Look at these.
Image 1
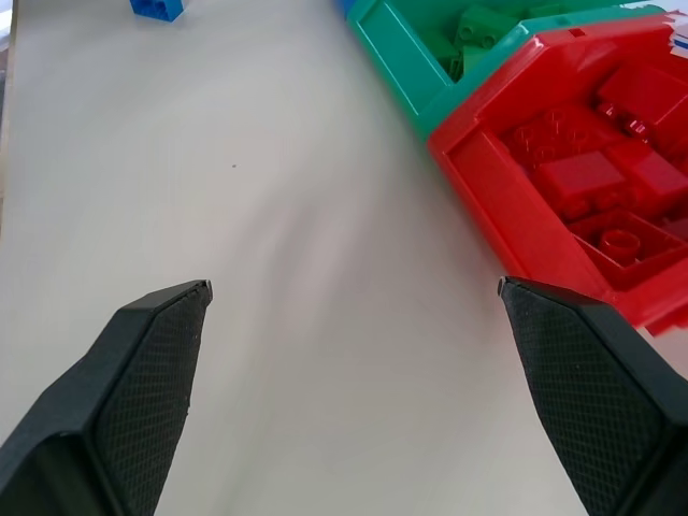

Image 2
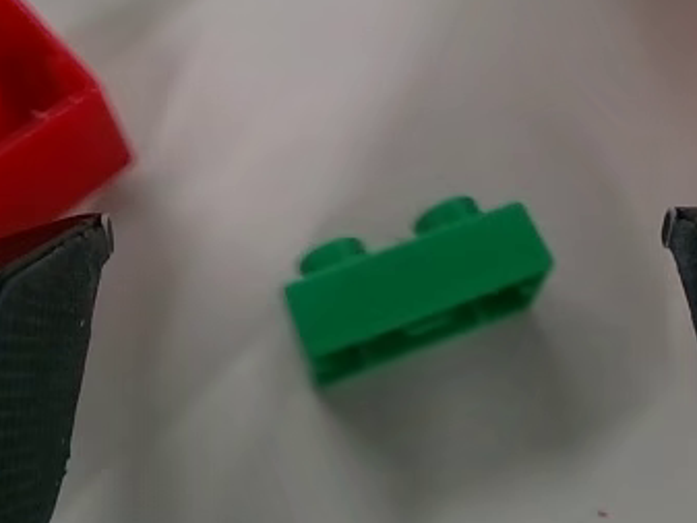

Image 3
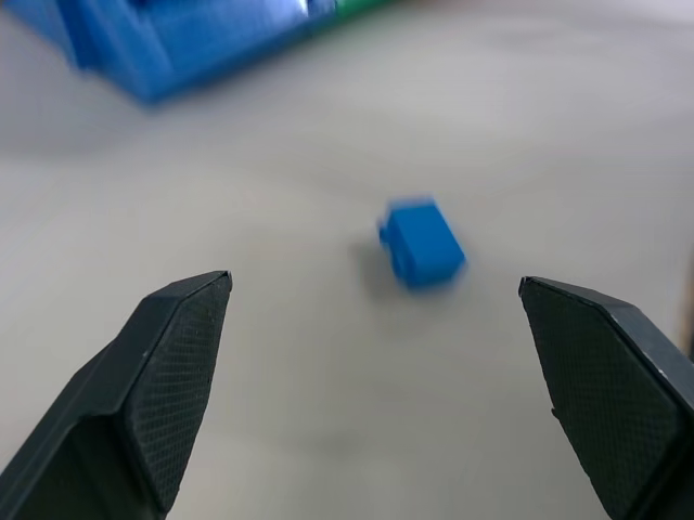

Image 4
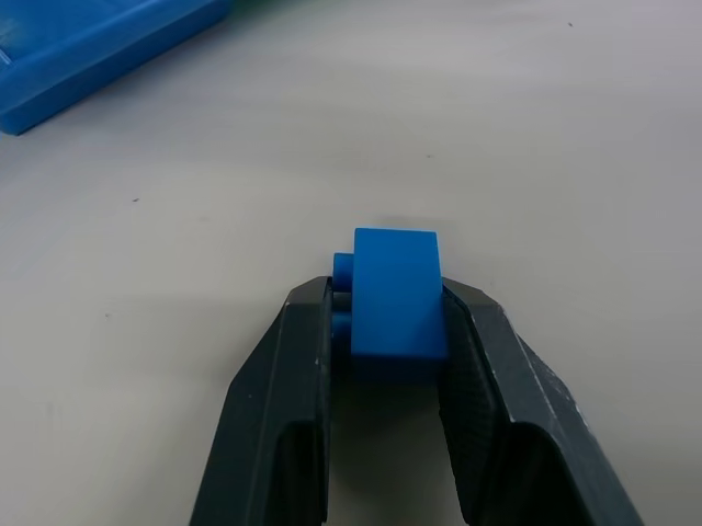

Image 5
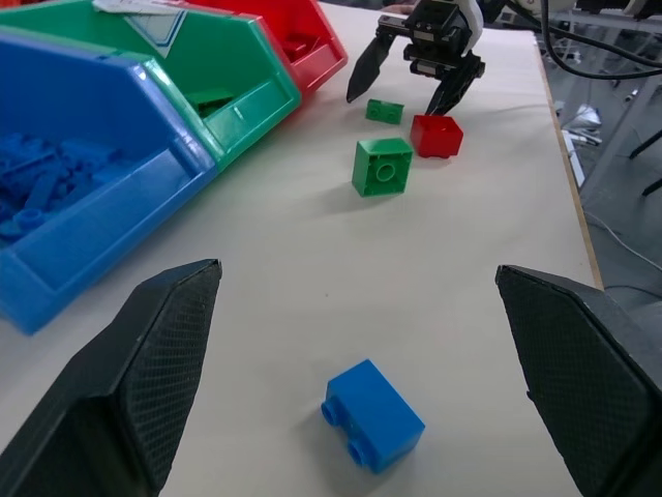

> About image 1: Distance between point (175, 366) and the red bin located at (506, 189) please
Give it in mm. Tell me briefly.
Close to 158 millimeters.
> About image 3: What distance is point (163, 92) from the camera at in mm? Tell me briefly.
The depth is 192 millimeters.
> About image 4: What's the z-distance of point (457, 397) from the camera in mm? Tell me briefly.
Somewhere near 71 millimeters.
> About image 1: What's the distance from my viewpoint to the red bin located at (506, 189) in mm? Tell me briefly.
Around 187 millimeters.
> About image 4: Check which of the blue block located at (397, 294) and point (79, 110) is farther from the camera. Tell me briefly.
Point (79, 110) is more distant.
